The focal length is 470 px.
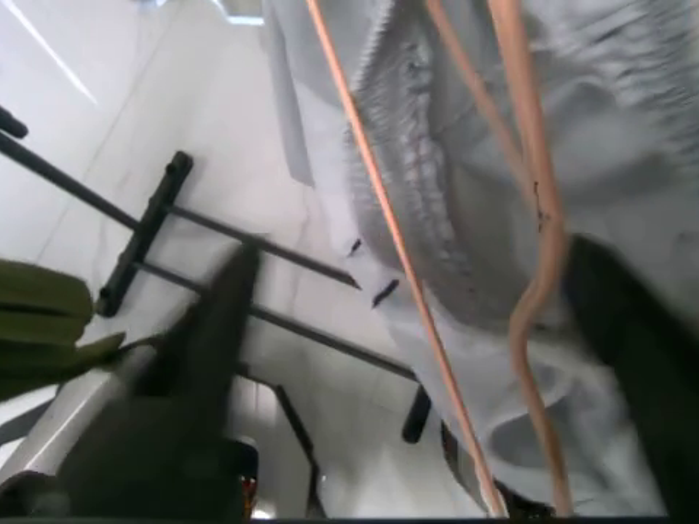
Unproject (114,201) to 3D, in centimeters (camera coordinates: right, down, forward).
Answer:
(-54.5, -14.1, 111.6)

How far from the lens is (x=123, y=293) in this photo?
3.502 ft

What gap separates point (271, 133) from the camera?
1.152 meters

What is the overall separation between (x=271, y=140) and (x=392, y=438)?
2.461 feet

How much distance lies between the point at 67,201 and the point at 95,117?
0.217 meters

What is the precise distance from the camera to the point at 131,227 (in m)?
1.029

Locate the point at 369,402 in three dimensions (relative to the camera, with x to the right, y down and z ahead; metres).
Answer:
(0.044, 0.310, 1.032)

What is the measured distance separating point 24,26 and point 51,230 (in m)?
0.536

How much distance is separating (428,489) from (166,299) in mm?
714

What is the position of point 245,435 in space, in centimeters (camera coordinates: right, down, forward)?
(-16.8, 28.2, 76.8)

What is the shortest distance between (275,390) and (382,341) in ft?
1.069

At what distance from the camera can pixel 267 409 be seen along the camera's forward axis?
78.4cm

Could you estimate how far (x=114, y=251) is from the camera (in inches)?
43.00

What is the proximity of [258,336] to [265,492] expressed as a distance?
0.361 meters

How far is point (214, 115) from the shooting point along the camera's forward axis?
1160 mm

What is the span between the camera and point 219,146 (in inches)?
45.07

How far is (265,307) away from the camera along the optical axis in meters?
1.062

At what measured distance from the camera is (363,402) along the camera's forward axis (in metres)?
1.032
